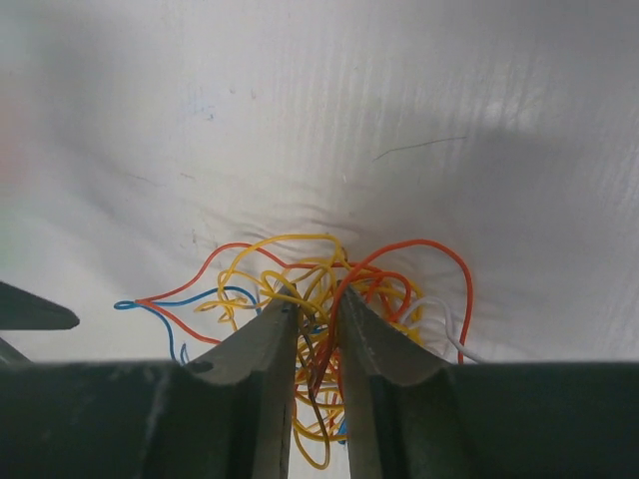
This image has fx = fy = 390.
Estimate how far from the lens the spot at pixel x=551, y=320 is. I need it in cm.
Depth: 13.1 cm.

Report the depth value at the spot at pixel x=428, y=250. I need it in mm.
146 mm.

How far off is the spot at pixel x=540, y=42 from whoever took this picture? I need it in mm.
Depth: 109 mm.

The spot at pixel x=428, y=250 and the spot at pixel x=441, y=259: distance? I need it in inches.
Best guess: 0.2 in.

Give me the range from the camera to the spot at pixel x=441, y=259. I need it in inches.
That's 5.7 in.

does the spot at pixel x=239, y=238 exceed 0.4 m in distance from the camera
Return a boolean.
False

